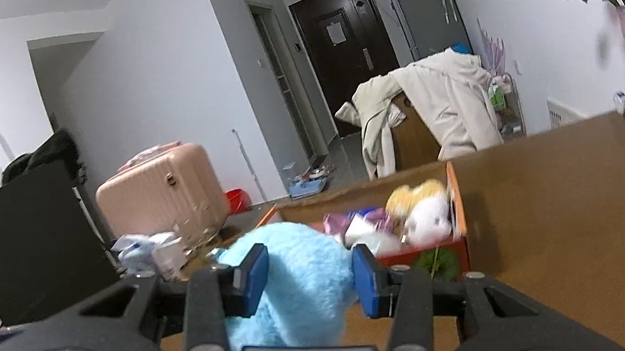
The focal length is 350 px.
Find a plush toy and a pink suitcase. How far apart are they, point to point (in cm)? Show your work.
Plush toy: at (405, 197), depth ≈ 50.9 cm
Pink suitcase: at (165, 189), depth ≈ 73.4 cm
Gap in the image plane ≈ 47.1 cm
Depth gap = 73.4 - 50.9 = 22.5 cm
Distance = √(gap in the image plane² + depth gap²) = √(47.1² + 22.5²) = 52.2 cm
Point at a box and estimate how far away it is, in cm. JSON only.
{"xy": [372, 193], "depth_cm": 57.0}
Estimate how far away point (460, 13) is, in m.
2.563
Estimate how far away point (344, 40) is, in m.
4.519
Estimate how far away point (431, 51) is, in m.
2.800
